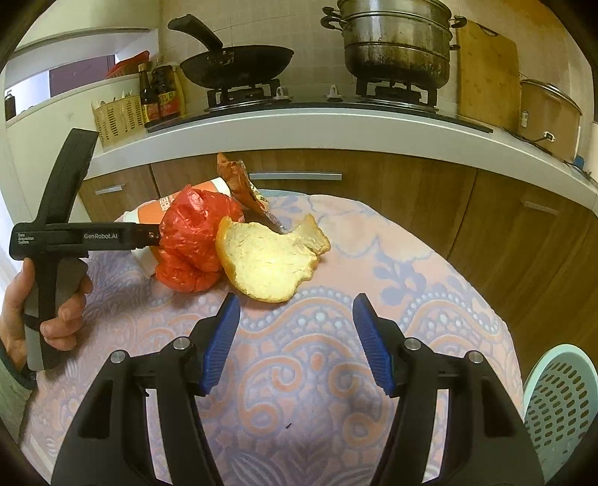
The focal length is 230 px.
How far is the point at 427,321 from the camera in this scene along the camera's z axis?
0.15m

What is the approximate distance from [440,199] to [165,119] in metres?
0.95

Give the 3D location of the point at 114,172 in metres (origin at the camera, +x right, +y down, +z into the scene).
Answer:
(-0.427, -0.166, 0.392)

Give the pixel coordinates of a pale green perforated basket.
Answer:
(557, 403)

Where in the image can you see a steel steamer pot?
(400,37)

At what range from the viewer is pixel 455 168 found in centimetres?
28.2

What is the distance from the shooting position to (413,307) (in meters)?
0.16

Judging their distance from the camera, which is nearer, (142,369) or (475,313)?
(142,369)

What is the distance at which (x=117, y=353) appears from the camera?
6.1cm

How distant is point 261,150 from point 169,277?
0.24m

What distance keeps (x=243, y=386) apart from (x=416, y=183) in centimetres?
34.5

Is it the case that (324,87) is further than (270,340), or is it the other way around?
(324,87)

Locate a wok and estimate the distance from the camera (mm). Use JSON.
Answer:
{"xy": [235, 67], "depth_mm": 400}

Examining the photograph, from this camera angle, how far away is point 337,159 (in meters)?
0.32

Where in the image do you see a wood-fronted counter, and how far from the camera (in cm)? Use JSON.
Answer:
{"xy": [336, 123], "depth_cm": 27.5}

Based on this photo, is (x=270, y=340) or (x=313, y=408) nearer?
(x=313, y=408)

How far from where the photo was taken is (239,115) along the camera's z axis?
0.33 metres

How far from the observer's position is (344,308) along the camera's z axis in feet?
0.56

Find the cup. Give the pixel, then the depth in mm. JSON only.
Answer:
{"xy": [149, 213], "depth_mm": 192}

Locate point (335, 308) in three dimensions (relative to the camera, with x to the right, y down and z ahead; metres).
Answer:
(0.029, 0.050, 0.171)

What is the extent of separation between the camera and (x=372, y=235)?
0.23 metres

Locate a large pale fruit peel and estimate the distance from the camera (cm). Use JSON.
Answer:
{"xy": [265, 261], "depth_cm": 18.1}

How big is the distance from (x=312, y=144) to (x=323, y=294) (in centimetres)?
21.6
